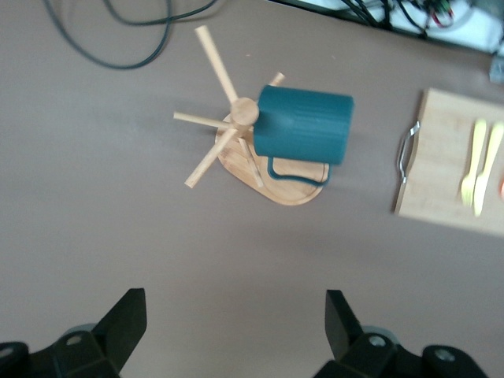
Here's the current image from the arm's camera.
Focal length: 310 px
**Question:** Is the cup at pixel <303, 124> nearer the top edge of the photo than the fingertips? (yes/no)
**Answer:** yes

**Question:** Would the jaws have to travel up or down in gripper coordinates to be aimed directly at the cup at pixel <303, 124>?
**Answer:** up

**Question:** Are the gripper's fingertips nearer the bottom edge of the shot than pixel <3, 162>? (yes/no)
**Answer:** yes

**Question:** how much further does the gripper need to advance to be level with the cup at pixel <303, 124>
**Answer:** 15.5 cm

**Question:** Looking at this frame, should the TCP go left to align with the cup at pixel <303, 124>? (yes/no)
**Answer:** no

